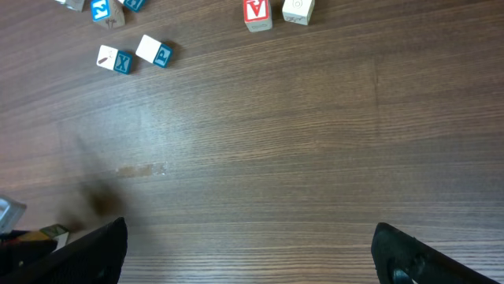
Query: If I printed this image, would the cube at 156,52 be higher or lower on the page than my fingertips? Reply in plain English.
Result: The cube at 156,52 is higher in the image.
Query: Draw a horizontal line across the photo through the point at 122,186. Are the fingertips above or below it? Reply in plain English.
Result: In the photo, the fingertips are below the point at 122,186.
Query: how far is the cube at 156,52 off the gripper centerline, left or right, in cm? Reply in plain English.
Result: The off-center distance of the cube at 156,52 from the gripper centerline is 12.6cm left.
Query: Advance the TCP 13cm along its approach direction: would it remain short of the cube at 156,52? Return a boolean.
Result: True
